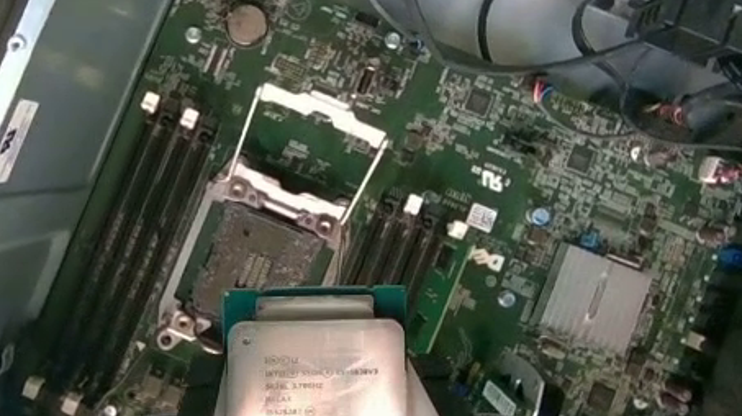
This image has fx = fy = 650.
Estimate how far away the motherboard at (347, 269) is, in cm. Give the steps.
Real span ~ 30.6 cm
Endpoints: (101, 179), (688, 395)
Span in the image = sqrt((688 - 101)**2 + (395 - 179)**2) = 625 px
Distance from the camera = focal length * real span / span in the image = 650 * 30.6 / 625 = 31.8 cm
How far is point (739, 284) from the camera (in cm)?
30.6
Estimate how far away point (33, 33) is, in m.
0.181
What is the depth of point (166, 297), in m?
0.322
